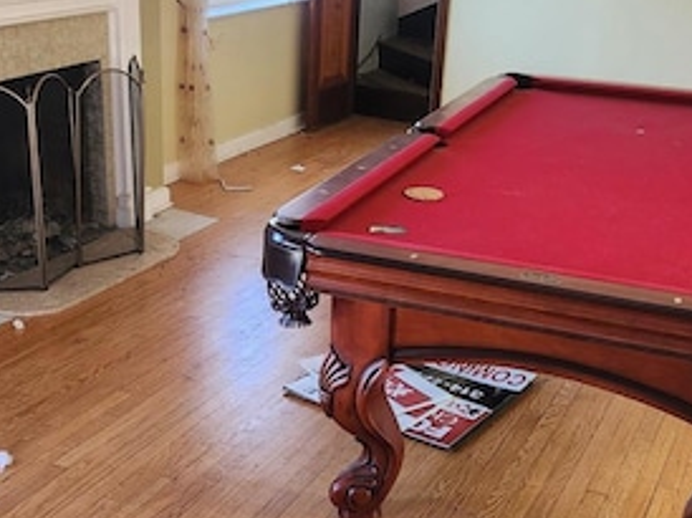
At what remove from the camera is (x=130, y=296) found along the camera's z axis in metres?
3.90

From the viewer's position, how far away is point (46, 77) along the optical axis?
405 cm

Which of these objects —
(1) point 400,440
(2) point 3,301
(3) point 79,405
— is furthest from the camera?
(2) point 3,301

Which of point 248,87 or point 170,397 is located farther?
point 248,87

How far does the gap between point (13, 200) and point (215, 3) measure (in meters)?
1.71

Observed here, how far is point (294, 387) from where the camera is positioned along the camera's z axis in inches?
127

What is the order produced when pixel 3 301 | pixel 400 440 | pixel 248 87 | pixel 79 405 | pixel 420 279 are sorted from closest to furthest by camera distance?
pixel 420 279 → pixel 400 440 → pixel 79 405 → pixel 3 301 → pixel 248 87

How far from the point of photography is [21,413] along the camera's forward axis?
304 cm

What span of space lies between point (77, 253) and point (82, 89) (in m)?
0.67

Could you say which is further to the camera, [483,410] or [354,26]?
[354,26]

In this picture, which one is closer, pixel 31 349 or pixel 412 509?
pixel 412 509

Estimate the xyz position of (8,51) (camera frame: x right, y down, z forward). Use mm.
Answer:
(-1248, -766, 3798)

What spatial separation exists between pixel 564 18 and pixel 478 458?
151 inches

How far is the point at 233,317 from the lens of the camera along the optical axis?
12.3ft

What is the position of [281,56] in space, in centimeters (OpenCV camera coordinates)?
(-38, -120, 608)

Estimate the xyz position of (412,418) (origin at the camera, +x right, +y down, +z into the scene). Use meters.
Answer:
(0.20, 0.48, 3.08)

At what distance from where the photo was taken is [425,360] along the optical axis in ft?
7.73

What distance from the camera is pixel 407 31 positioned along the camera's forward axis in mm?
7770

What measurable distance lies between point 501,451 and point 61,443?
125 centimetres

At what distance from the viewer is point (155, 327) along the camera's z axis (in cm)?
365

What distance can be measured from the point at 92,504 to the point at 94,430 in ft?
1.24

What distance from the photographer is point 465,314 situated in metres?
2.08

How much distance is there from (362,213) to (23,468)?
1.20 meters
